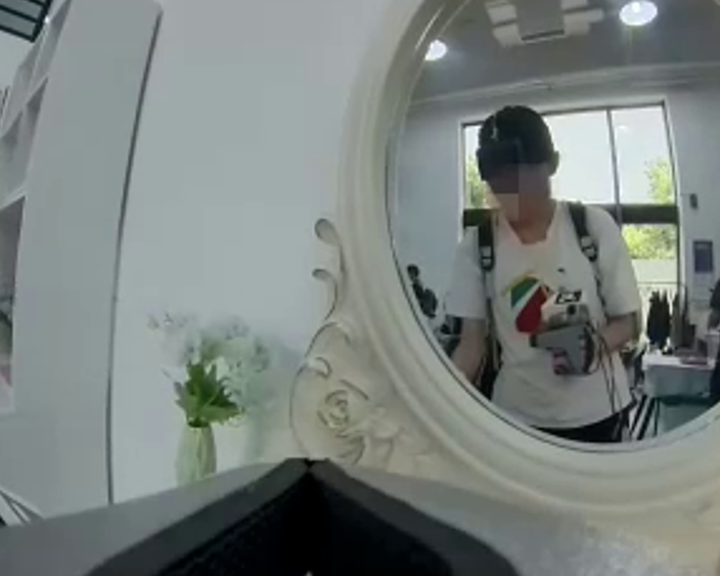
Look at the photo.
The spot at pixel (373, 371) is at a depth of 0.424 m.
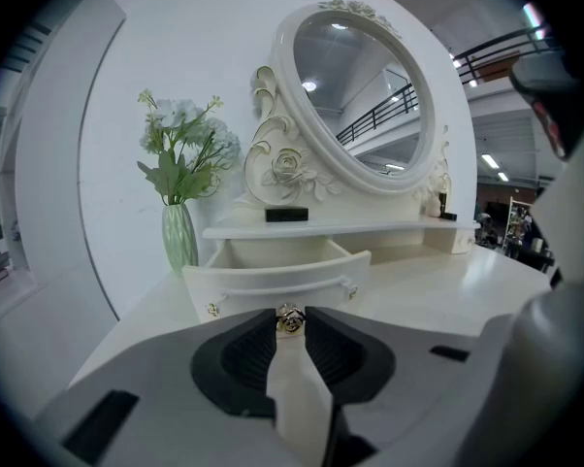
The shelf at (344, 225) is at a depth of 0.187 m.
